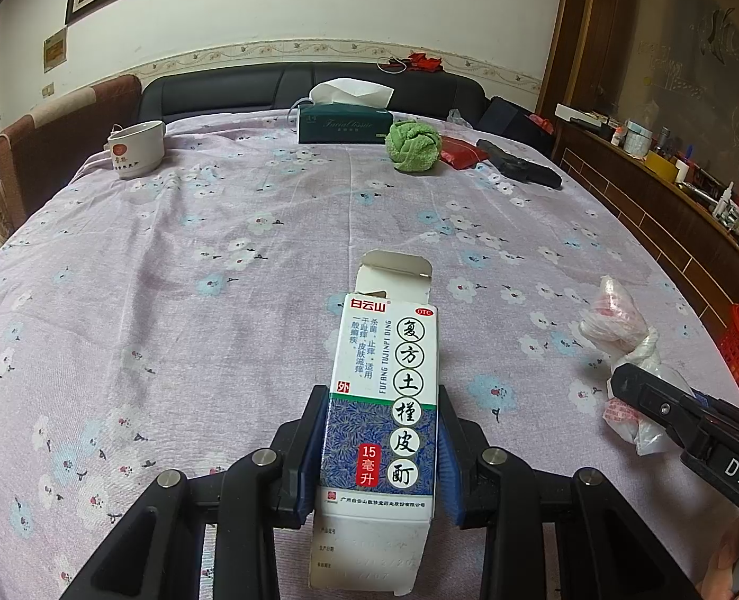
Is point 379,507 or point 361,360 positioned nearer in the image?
point 379,507

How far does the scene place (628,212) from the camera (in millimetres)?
702

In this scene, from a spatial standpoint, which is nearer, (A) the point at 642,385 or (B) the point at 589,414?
(A) the point at 642,385

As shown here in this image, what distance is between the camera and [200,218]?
0.263m

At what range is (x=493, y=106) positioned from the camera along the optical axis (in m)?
1.167

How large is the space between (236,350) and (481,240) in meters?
0.226

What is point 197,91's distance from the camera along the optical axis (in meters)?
1.207

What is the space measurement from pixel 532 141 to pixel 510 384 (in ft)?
4.437

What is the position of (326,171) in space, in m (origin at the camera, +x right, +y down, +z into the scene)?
(-0.051, -0.151, 0.361)

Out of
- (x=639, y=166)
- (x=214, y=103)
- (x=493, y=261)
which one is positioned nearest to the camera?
(x=493, y=261)

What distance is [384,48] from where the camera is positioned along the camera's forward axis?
131.0cm

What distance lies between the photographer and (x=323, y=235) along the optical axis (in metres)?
0.258

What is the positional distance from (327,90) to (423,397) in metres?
0.515

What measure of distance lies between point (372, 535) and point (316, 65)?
1.706m

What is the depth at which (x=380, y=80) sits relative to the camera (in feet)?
4.133

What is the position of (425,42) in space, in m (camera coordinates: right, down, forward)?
(0.276, -1.344, 1.279)

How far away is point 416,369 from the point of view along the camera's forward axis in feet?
0.325

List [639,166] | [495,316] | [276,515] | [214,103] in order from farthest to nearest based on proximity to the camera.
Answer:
[214,103] → [639,166] → [495,316] → [276,515]

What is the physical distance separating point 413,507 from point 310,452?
0.033 m

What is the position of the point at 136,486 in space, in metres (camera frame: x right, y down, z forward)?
(-0.105, 0.081, 0.098)

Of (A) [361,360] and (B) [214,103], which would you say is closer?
(A) [361,360]

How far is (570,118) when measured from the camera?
0.916 meters
